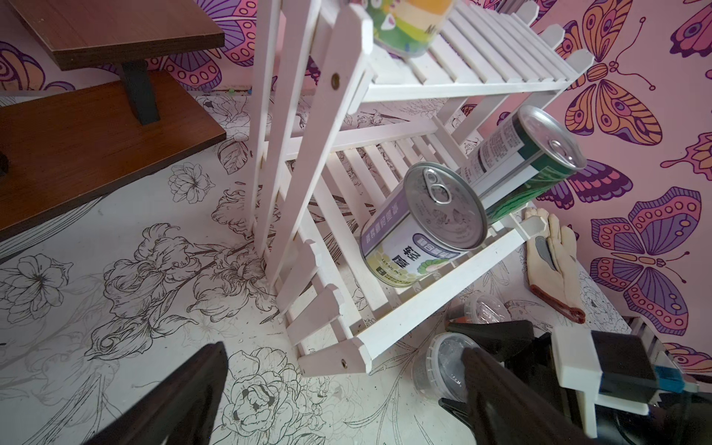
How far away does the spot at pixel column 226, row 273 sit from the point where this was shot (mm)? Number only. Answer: 311
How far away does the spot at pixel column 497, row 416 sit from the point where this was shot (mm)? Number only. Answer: 80
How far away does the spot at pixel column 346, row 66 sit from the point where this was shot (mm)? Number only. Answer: 102
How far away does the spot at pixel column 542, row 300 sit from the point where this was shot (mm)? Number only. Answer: 489
